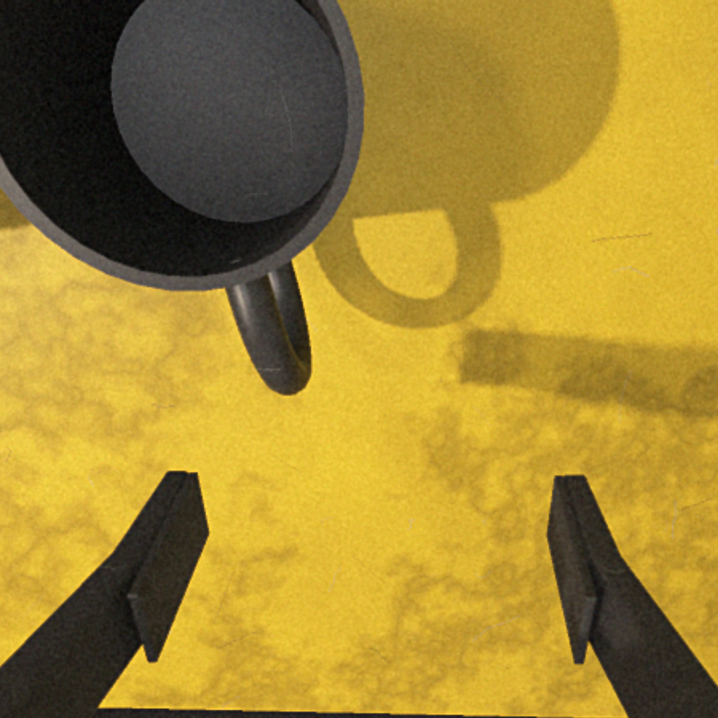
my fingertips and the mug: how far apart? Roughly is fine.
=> 12cm
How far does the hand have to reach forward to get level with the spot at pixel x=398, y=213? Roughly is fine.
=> 9cm
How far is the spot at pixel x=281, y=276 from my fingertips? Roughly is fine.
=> 8cm
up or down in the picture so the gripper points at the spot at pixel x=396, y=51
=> Up
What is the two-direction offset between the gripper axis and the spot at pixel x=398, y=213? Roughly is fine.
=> Right: 0cm, up: 4cm
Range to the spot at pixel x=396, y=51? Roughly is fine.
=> 19cm
